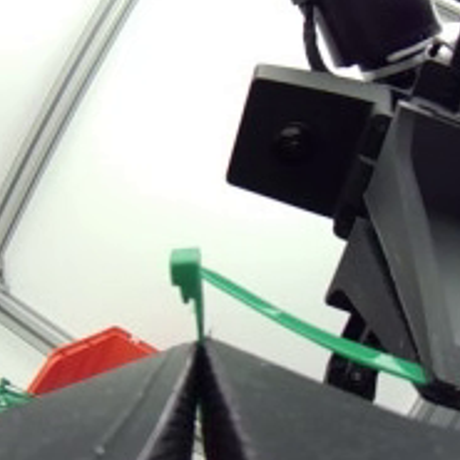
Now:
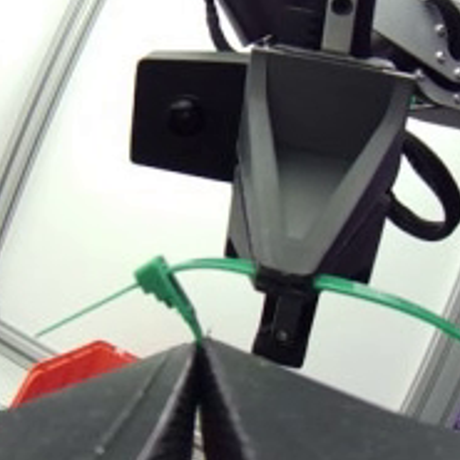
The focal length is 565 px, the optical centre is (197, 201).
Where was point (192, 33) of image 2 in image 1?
[234, 26]
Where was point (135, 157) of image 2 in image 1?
[231, 178]
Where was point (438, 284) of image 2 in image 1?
hidden
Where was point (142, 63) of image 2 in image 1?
[256, 82]
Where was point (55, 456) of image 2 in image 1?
on the gripper
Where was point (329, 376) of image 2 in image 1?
hidden
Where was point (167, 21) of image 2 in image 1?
[210, 11]
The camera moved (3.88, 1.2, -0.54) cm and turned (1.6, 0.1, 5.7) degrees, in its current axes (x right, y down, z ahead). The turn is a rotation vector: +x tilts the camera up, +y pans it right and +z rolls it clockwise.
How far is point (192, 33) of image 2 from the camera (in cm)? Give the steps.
In image 1: (234, 26)
Lens distortion: too large to triangulate
Estimated depth ≈ 86.6 cm
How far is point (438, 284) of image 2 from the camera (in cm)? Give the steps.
In image 1: hidden, so can't triangulate
Estimated depth ≈ 74.1 cm
